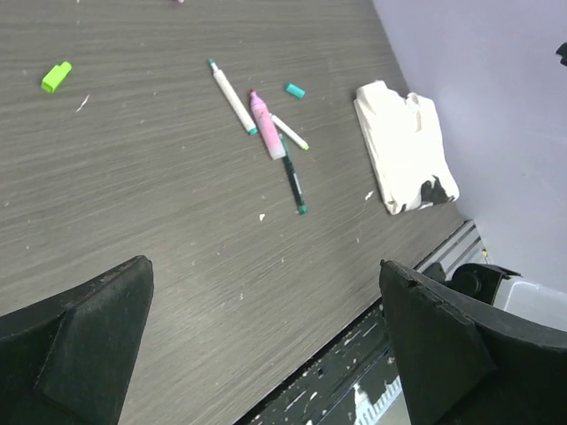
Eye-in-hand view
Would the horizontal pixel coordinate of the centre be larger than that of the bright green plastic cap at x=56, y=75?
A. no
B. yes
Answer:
B. yes
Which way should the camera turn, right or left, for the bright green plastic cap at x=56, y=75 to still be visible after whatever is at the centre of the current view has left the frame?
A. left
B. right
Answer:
A. left
